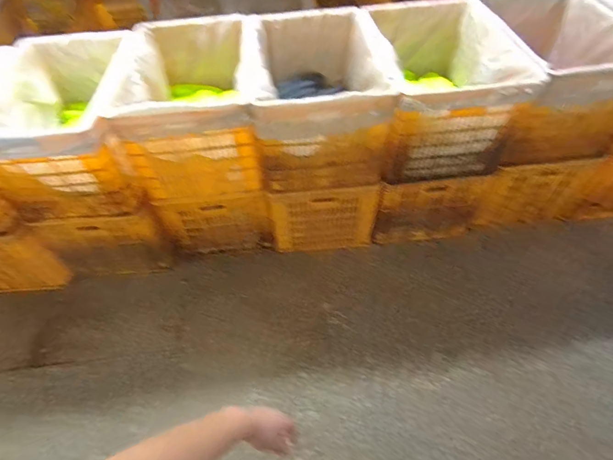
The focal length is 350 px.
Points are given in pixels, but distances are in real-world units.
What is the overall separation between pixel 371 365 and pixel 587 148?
1247mm

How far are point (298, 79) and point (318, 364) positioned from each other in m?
1.335

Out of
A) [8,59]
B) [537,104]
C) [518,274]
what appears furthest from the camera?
[518,274]

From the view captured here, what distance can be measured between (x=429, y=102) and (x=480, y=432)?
3.797 feet

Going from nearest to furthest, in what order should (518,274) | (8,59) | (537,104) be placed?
(537,104)
(8,59)
(518,274)

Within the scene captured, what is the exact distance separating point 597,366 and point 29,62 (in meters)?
2.518

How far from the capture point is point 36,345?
1.520 m

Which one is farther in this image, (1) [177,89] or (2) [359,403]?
(1) [177,89]

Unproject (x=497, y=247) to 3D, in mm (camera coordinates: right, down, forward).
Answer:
(965, 88, 1814)

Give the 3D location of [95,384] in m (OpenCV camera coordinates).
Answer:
(-0.871, 0.635, 1.435)

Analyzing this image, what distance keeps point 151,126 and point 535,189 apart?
1629mm

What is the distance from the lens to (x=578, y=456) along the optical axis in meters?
1.181

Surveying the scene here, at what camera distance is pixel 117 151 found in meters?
1.221

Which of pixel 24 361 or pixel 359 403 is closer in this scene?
pixel 359 403

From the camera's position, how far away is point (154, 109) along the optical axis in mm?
1123

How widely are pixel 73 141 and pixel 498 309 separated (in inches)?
70.11

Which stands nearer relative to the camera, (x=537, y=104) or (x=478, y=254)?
(x=537, y=104)

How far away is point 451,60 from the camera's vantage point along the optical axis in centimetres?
164.5

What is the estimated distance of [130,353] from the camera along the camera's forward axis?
1510 mm

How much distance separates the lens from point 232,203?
146.4cm

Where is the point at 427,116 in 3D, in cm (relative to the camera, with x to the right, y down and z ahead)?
(40.1, -37.7, 118.5)

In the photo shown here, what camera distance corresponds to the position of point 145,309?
1.603 metres

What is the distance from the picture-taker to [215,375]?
144.7 centimetres
